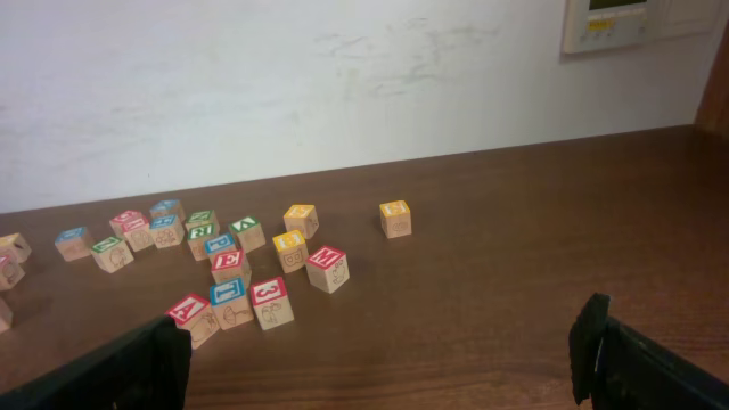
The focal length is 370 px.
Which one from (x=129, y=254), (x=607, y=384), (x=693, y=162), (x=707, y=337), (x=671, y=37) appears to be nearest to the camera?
(x=607, y=384)

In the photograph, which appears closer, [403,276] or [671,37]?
[403,276]

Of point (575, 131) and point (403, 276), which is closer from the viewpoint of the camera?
point (403, 276)

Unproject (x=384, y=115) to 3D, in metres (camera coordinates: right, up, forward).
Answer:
(0.037, 0.143, 0.593)

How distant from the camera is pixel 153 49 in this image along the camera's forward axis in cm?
52.7

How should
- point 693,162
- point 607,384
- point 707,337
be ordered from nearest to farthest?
1. point 607,384
2. point 707,337
3. point 693,162

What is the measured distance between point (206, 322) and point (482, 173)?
420mm

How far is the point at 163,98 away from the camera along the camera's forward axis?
0.562m

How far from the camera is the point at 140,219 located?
0.489 m

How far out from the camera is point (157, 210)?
50.7 centimetres

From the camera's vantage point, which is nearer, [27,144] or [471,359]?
[471,359]

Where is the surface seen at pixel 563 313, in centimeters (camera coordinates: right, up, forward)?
(17.0, -9.2, 30.8)

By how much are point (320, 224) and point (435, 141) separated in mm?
261

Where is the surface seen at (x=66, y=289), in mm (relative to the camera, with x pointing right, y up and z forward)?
(-341, -99, 423)

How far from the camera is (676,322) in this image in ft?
0.943

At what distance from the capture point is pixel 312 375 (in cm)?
28.7

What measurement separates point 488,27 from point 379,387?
503mm

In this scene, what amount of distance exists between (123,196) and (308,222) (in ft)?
1.320

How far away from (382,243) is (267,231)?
15.7cm

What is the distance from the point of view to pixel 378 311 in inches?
13.27

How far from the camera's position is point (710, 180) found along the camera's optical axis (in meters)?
0.461

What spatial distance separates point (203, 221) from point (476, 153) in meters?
0.437

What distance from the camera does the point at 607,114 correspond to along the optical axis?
0.610 meters
